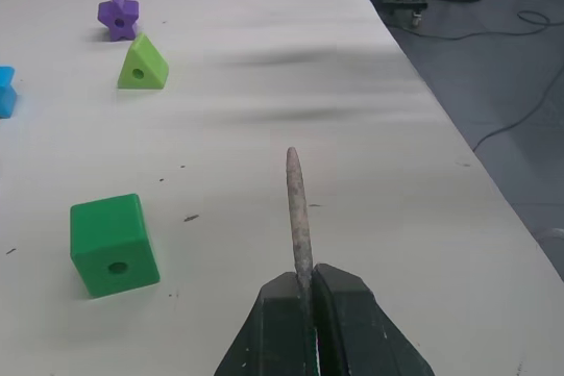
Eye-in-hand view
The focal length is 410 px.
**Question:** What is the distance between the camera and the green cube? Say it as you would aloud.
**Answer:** six inches

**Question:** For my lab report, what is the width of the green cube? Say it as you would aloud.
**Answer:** one inch

